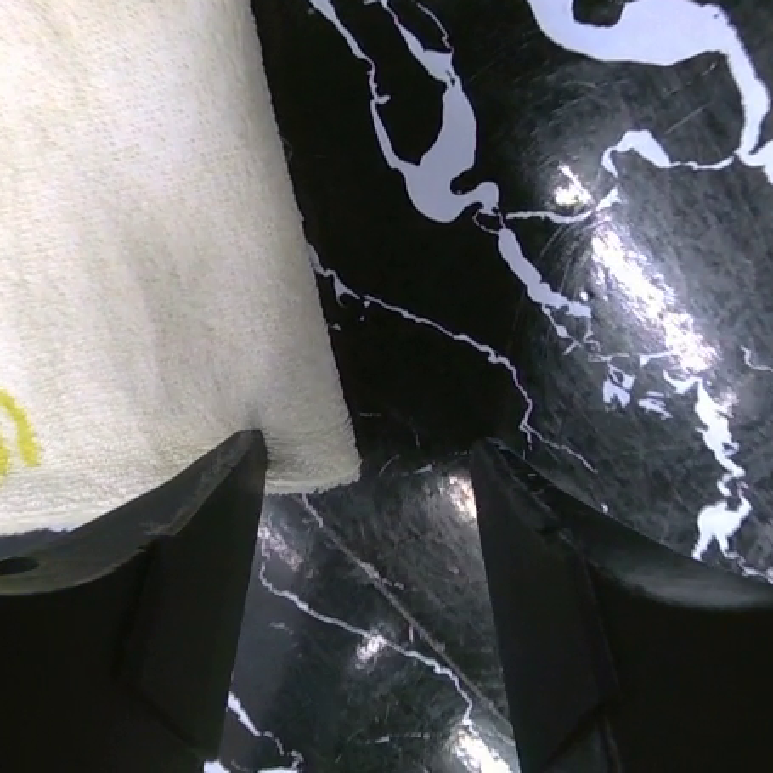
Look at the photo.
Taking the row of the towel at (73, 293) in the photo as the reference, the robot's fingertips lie below it.
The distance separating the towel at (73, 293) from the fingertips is 7.2 centimeters.
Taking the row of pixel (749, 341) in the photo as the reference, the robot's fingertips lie below it.
